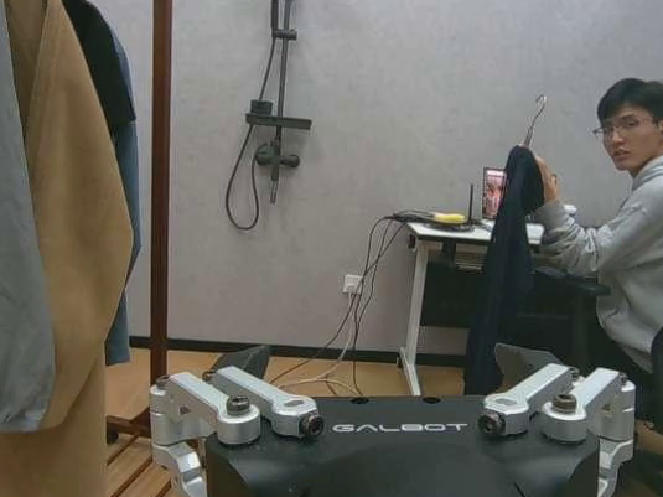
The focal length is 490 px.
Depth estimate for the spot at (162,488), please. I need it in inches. Depth: 55.0 inches.
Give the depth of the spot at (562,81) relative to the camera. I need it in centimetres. It's about 213.7 centimetres away.
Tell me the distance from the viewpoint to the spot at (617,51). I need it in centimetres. About 211.0 centimetres.
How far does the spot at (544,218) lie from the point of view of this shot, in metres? The depth is 1.338 metres.
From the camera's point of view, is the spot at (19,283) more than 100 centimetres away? No.
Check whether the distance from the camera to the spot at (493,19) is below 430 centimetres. Yes.
